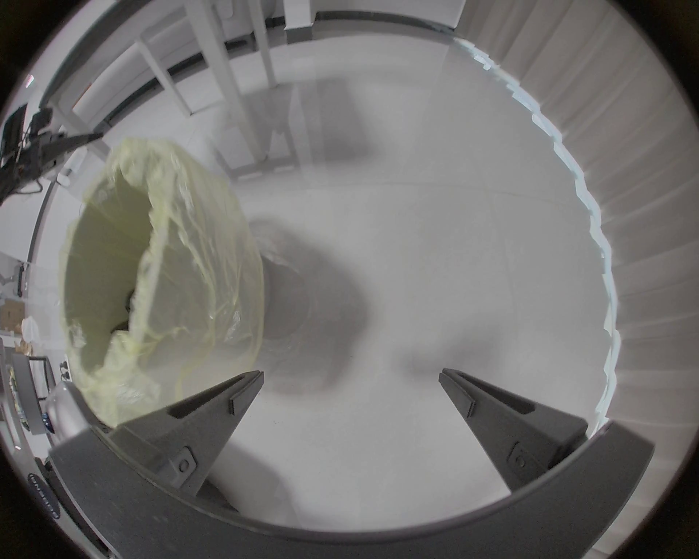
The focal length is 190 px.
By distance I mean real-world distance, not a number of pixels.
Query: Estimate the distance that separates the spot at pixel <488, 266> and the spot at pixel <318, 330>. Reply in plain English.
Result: Close to 13.9 inches.
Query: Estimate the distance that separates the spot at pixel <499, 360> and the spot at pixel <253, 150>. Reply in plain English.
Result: Close to 26.2 inches.
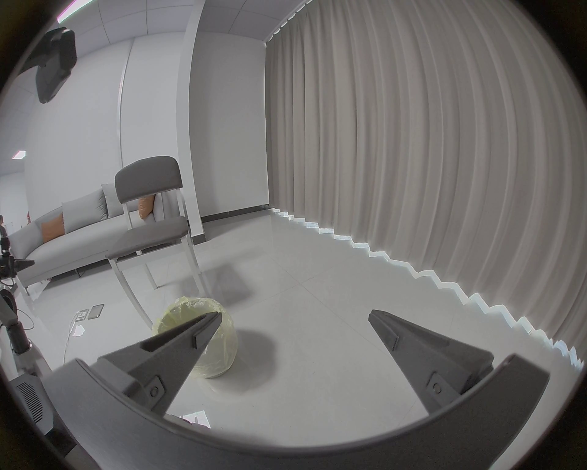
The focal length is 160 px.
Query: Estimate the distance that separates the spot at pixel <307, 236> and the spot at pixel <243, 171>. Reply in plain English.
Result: Close to 56.2 inches.
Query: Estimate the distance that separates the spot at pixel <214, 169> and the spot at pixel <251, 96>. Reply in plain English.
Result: Close to 49.0 inches.
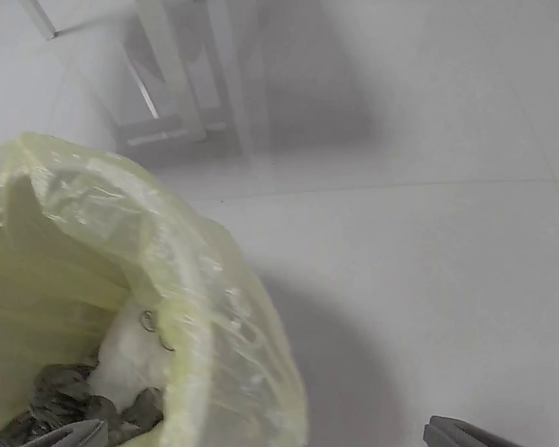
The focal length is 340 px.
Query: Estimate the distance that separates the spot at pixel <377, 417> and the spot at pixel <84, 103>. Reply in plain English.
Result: Close to 24.8 inches.
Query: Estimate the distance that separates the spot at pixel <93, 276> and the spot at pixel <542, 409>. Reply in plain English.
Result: Close to 20.4 inches.
